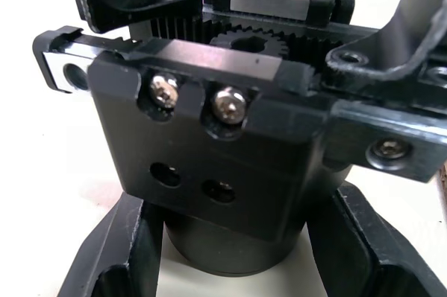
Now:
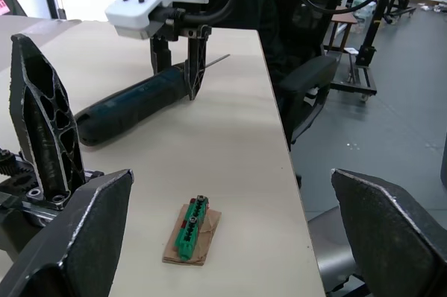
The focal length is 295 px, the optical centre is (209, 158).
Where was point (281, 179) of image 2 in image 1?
out of view
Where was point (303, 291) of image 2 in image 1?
out of view
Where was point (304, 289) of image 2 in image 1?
out of view
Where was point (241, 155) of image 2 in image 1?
out of view
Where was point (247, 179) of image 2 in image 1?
out of view
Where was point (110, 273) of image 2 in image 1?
on the gripper
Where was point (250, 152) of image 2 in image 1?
out of view
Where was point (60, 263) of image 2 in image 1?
on the gripper
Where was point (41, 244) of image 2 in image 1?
on the gripper
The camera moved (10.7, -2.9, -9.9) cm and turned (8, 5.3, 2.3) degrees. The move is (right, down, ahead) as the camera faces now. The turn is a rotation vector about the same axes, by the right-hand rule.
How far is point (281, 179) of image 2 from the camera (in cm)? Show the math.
Match in image 1: out of view, so can't triangulate
Estimated depth: about 26.7 cm
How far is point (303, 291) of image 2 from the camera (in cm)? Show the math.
Match in image 1: out of view, so can't triangulate
Estimated depth: about 18.3 cm
